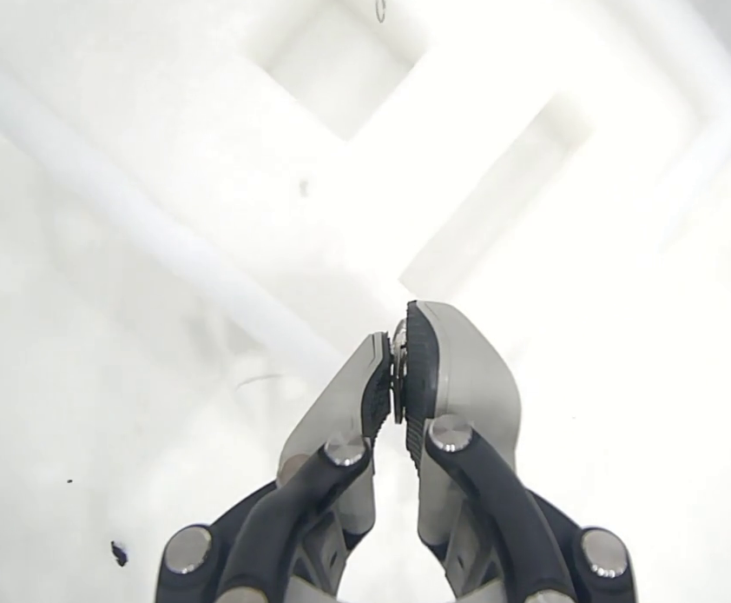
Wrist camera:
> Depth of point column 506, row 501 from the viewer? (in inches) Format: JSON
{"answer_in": 2.7}
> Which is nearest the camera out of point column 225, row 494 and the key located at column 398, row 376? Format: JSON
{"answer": "key located at column 398, row 376"}
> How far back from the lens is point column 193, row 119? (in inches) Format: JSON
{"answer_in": 6.7}
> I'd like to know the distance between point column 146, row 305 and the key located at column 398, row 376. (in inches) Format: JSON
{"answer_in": 5.8}
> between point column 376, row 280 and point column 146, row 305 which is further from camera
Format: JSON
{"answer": "point column 146, row 305"}
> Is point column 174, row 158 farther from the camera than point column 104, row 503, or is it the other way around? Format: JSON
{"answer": "point column 104, row 503"}
